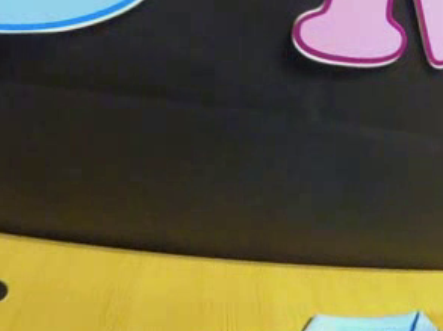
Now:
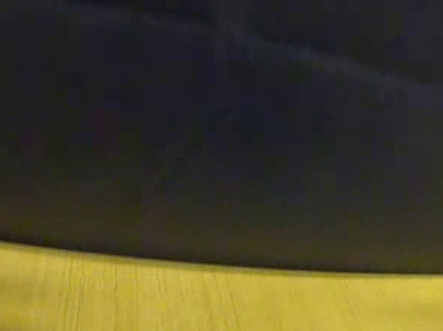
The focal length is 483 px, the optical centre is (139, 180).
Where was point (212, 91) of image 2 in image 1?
[309, 153]
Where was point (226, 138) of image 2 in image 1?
[317, 177]
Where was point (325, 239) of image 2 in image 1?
[383, 239]
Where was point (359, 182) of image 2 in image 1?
[394, 198]
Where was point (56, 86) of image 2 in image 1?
[234, 155]
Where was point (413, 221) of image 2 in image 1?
[436, 223]
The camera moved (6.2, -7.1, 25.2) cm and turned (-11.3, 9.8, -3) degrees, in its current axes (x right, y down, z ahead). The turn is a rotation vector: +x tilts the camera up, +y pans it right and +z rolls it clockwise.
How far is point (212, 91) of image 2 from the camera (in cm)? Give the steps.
Match in image 1: (309, 153)
Lens distortion: too large to triangulate
Depth ≈ 25.0 cm
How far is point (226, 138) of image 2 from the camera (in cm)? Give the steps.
Match in image 1: (317, 177)
Lens distortion: too large to triangulate
Depth ≈ 28.0 cm
